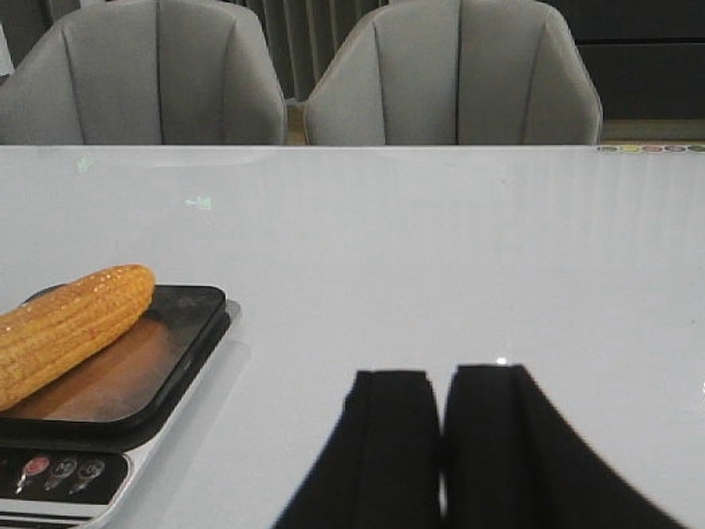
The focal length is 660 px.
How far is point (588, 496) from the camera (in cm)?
7.3
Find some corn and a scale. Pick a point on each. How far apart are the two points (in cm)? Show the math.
Corn: pixel (70, 322), depth ≈ 37.0 cm
Scale: pixel (78, 441), depth ≈ 34.4 cm
Gap across the image ≈ 6.0 cm
Depth gap = 37.0 − 34.4 = 2.6 cm
Total distance = √(gap across the image² + depth gap²) = √(6.0² + 2.6²) = 6.5 cm
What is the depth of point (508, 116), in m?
1.130
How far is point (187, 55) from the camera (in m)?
1.172
